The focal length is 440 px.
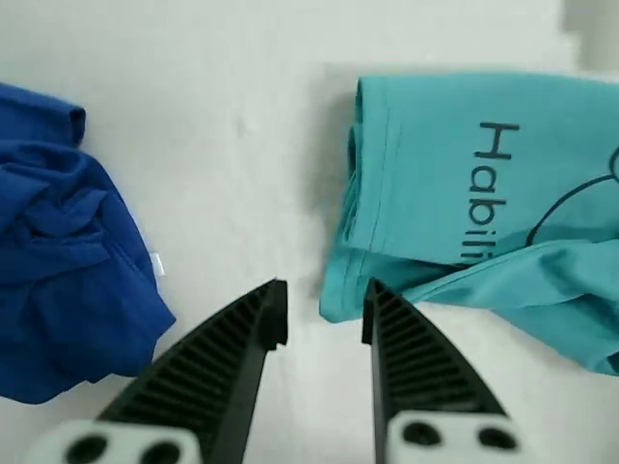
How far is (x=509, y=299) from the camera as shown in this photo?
8.61 inches

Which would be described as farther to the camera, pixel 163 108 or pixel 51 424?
pixel 51 424

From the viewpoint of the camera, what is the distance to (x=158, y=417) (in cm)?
8.1

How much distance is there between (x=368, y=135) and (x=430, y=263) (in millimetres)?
77

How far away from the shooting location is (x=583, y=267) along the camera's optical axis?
0.208m

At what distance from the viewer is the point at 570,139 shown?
0.656 feet

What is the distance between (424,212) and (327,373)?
0.114 meters

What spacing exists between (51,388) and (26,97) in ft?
0.524

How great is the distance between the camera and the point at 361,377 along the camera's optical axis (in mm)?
254

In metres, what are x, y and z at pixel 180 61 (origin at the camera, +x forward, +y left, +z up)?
(0.220, 0.065, 0.085)

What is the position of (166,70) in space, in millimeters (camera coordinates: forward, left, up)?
(222, 72, 82)

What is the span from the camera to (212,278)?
24.6 cm

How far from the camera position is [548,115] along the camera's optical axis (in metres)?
0.197

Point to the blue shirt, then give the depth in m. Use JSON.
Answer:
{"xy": [66, 251], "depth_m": 0.213}

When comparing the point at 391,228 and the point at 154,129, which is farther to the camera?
the point at 154,129

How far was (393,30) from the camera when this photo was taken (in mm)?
212

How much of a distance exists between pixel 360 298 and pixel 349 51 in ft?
0.407

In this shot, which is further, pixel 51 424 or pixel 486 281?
pixel 51 424

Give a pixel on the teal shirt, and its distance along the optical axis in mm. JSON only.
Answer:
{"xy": [455, 184], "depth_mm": 200}
